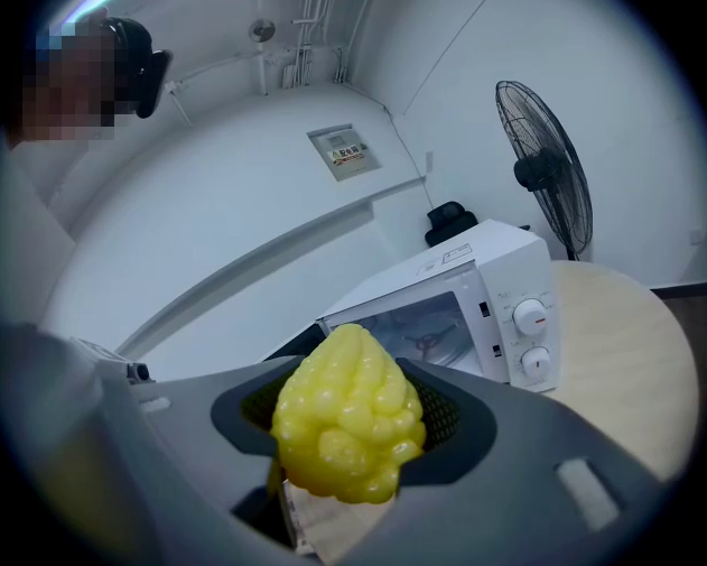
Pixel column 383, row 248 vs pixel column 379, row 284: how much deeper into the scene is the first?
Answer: roughly 96 cm
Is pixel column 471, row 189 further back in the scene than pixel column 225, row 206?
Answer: yes
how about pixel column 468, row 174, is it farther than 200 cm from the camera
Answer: no
